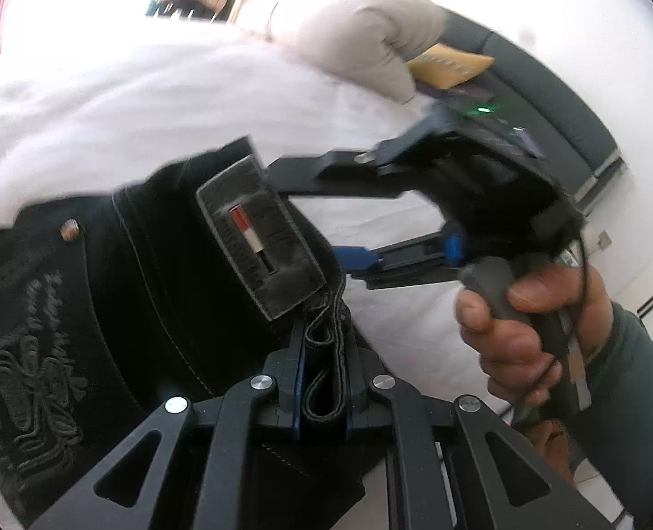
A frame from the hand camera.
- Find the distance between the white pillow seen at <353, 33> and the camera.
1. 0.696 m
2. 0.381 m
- 1
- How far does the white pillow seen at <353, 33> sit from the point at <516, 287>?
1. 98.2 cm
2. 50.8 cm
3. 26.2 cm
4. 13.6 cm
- 1
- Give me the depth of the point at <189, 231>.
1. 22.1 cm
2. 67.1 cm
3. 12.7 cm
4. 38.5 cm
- 3
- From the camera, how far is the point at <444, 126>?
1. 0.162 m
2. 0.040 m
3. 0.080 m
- 3
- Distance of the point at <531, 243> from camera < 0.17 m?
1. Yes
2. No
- 1
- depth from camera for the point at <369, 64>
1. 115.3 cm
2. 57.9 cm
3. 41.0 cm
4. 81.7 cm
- 4
